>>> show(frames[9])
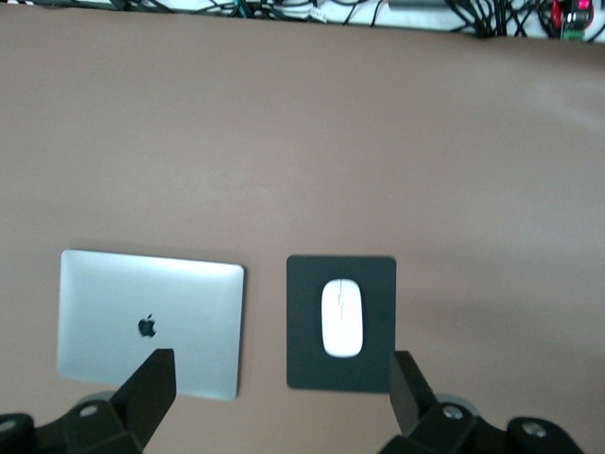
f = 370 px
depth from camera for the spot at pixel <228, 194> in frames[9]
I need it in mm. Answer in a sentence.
It's 567 mm away.
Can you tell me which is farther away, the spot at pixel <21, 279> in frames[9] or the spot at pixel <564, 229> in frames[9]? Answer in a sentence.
The spot at pixel <21, 279> in frames[9] is farther.
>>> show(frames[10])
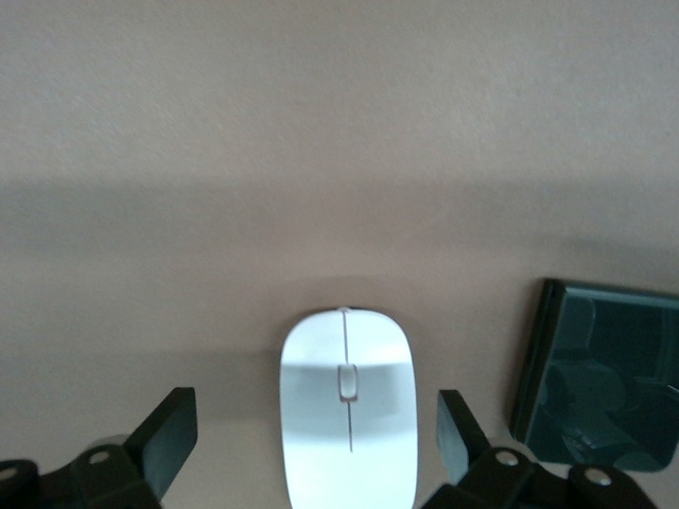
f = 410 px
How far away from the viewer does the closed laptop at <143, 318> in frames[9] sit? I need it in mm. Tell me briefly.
Approximately 578 mm.
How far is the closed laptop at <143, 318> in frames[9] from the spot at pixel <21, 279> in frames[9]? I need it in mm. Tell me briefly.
About 226 mm apart.
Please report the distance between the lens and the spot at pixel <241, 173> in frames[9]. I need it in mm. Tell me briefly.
Roughly 564 mm.
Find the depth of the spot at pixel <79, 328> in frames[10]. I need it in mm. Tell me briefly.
179 mm or so.
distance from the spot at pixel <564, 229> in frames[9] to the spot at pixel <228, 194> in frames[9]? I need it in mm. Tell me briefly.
About 496 mm, straight-line.
